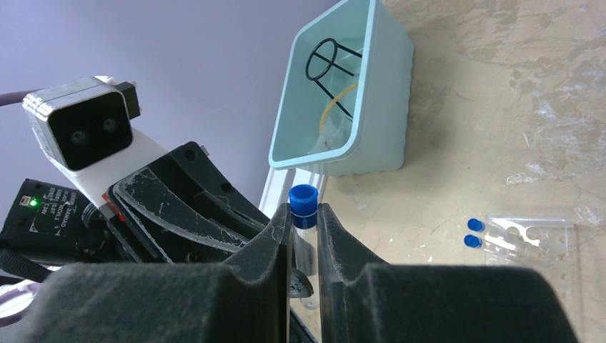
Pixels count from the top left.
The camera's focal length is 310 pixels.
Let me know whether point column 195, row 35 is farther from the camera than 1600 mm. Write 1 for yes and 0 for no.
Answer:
0
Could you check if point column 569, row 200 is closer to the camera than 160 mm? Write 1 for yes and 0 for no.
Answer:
0
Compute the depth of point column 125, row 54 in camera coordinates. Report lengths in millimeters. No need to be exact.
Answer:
623 mm.
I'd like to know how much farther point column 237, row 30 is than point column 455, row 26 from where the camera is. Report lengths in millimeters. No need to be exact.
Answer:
217 mm.
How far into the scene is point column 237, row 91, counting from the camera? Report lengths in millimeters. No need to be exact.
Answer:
763 mm.
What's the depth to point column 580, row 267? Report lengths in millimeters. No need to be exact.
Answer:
309 mm.
